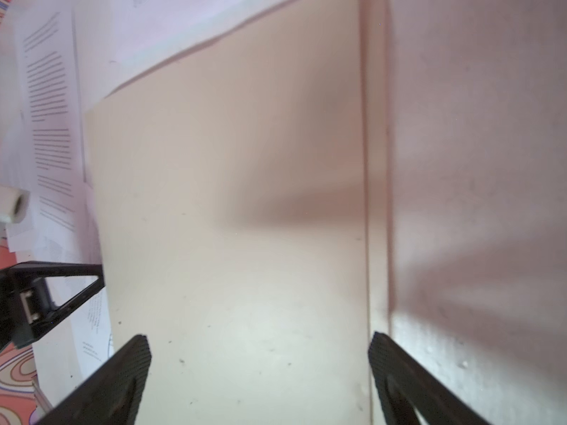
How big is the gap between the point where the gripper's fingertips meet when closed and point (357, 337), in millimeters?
57

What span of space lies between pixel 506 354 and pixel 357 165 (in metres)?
0.09

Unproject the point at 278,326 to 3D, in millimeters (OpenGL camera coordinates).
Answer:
(-4, -63, -141)

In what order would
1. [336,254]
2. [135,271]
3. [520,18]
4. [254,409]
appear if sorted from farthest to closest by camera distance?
1. [135,271]
2. [254,409]
3. [336,254]
4. [520,18]

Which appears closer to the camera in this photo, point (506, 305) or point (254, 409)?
point (506, 305)

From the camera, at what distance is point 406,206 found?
107 millimetres

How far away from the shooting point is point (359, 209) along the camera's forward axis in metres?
0.12

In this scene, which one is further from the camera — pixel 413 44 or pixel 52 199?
pixel 52 199

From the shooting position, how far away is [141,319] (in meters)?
0.21

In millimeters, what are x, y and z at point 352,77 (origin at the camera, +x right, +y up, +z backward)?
(29, 56, -109)

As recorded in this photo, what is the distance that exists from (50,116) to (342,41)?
38.3 centimetres

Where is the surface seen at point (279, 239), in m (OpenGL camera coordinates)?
(-0.003, -0.014, -0.136)

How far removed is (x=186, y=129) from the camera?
158 mm

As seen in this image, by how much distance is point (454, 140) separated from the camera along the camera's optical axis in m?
0.10

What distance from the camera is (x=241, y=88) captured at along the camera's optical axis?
0.445 feet

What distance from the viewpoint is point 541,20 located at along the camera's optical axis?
83 mm

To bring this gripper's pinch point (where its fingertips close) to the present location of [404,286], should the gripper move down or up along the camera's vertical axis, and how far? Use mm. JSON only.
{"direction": "up", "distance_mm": 20}

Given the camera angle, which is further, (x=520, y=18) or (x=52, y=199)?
(x=52, y=199)

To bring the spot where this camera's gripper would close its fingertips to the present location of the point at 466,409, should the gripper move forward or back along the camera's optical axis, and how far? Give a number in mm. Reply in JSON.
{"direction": "back", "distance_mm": 29}

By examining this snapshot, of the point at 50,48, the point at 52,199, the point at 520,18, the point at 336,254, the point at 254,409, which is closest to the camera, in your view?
the point at 520,18

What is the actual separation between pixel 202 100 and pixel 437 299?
0.16m

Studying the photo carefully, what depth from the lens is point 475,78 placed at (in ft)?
0.30

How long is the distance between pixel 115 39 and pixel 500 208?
0.917ft

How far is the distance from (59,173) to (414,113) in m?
0.40

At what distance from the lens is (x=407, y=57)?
0.327ft

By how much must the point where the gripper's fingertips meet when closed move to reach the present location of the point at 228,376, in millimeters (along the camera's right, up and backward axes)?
(-27, -57, -69)

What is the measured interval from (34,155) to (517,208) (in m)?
0.54
